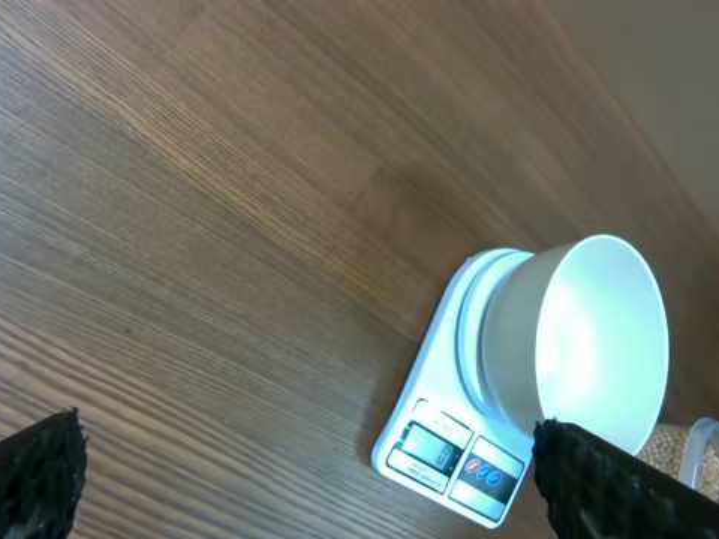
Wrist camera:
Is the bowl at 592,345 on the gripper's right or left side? right
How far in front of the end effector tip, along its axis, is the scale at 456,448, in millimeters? 207
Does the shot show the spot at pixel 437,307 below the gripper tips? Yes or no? No
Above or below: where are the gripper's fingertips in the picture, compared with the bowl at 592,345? Below
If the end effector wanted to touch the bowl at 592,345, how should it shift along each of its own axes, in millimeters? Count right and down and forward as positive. [234, 168, 276]
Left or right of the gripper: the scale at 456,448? right
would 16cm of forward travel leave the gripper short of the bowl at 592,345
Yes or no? Yes
